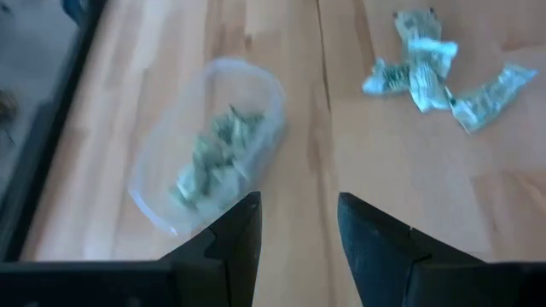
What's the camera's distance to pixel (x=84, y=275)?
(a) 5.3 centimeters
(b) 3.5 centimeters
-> b
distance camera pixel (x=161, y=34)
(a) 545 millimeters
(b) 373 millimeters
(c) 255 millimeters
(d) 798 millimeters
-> b
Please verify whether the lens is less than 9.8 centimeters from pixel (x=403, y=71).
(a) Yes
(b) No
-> b
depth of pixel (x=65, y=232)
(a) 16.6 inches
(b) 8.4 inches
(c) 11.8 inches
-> c
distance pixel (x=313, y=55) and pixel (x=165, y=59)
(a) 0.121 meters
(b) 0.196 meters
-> b
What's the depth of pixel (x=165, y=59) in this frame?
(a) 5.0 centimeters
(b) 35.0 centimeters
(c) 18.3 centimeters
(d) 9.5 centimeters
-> b
